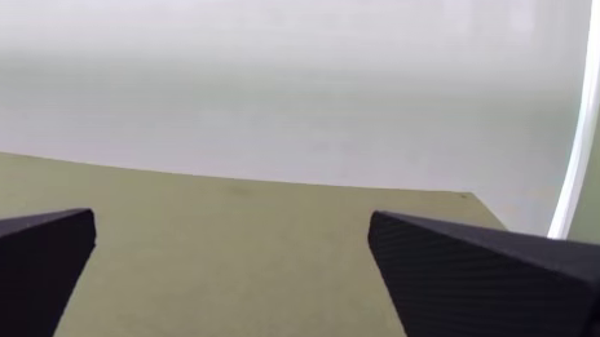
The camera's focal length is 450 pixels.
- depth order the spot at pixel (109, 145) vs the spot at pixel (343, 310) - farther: spot at pixel (109, 145)
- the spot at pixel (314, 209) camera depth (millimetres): 499
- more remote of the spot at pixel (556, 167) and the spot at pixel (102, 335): spot at pixel (556, 167)
